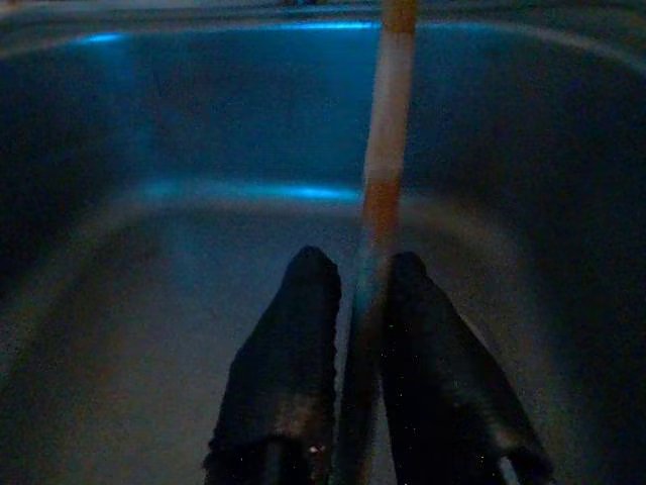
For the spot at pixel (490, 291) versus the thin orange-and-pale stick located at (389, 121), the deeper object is the spot at pixel (490, 291).
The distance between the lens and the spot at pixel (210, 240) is 14.8 inches.
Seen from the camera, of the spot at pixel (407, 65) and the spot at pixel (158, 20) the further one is the spot at pixel (158, 20).
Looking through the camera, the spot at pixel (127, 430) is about 10.9 inches away.
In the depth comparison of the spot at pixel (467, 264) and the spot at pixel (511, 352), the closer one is the spot at pixel (511, 352).
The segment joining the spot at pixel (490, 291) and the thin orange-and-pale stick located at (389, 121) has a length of 10.6 inches.
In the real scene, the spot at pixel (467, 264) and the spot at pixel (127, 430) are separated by 11.2 inches, point to point.
